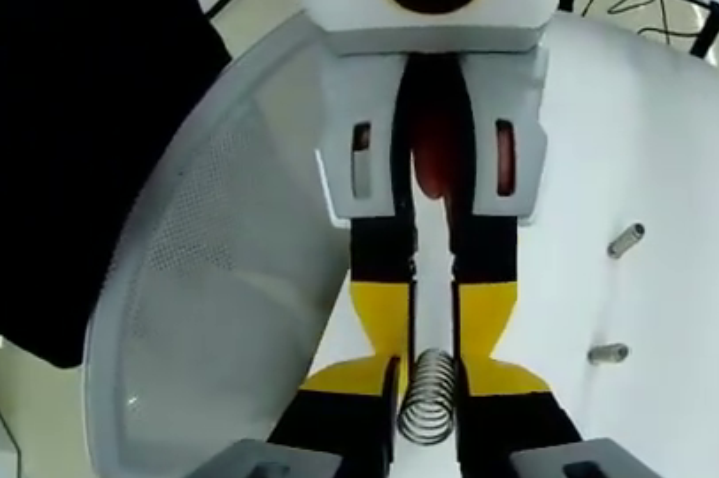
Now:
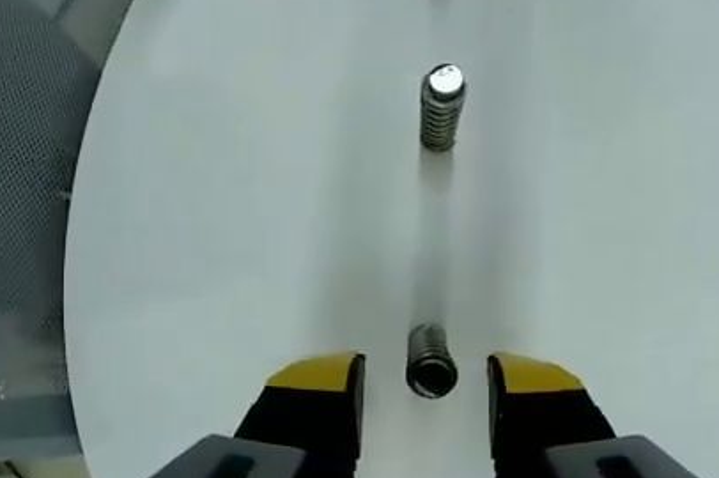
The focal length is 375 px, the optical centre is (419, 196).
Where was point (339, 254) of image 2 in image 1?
hidden
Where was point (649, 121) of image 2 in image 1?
[696, 354]
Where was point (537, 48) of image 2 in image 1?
[652, 309]
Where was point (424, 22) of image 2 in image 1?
[600, 284]
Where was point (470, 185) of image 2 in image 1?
[604, 382]
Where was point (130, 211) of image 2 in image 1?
hidden
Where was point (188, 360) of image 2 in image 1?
[425, 451]
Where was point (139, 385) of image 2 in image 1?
hidden
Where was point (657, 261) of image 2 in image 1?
[679, 428]
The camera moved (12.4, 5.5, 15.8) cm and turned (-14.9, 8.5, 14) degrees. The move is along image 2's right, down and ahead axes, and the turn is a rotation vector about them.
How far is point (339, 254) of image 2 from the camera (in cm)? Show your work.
Same point in image 1: hidden, so can't triangulate
Estimated depth ≈ 16.5 cm
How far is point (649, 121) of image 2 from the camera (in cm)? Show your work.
Same point in image 1: (696, 354)
Lens distortion: too large to triangulate
Estimated depth ≈ 18.0 cm
